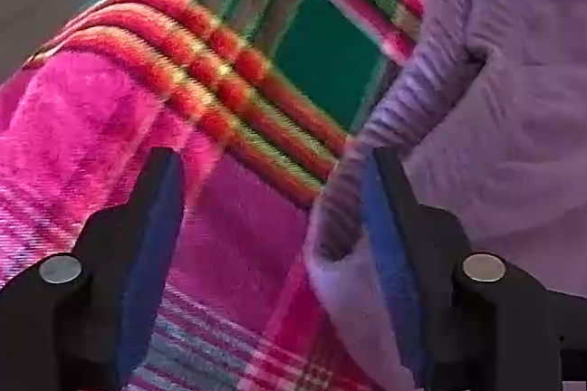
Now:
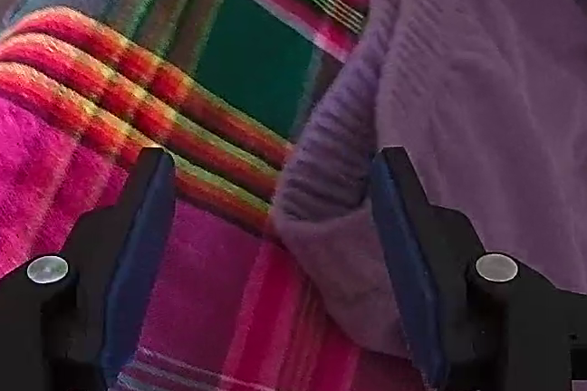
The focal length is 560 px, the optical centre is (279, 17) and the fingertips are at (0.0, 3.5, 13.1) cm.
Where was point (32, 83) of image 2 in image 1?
[127, 46]
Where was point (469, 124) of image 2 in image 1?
[513, 147]
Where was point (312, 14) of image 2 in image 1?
[383, 23]
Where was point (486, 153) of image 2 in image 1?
[526, 177]
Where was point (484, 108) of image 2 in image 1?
[526, 128]
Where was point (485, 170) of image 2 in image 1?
[520, 186]
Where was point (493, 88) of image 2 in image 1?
[536, 111]
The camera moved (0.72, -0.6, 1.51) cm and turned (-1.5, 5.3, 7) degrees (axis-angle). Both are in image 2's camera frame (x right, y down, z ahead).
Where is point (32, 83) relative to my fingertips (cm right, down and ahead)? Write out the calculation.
Same point in image 1: (127, 46)
Lens distortion: too large to triangulate
Estimated depth ≈ 12.0 cm
Right of the camera ≈ -5.7 cm
Down from the camera ≈ 1.5 cm
From the fingertips = (right, down, depth) - fingertips = (-5.7, 1.5, 12.0) - (0.0, 3.5, 13.1) = (-5.7, -2.0, -1.1) cm
Between the fingers? no
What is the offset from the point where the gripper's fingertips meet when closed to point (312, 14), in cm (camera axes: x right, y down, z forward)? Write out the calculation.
Same point in image 1: (383, 23)
Lens distortion: too large to triangulate
Estimated depth ≈ 18.6 cm
Right of the camera = (x - centre x) × depth / focal length = (312 - 279) × 18.6 / 560 = 1.1 cm
Down from the camera = (y - centre y) × depth / focal length = (14 - 17) × 18.6 / 560 = -0.1 cm
From the fingertips = (right, down, depth) - fingertips = (1.1, -0.1, 18.6) - (0.0, 3.5, 13.1) = (1.1, -3.6, 5.5) cm
Between the fingers? no
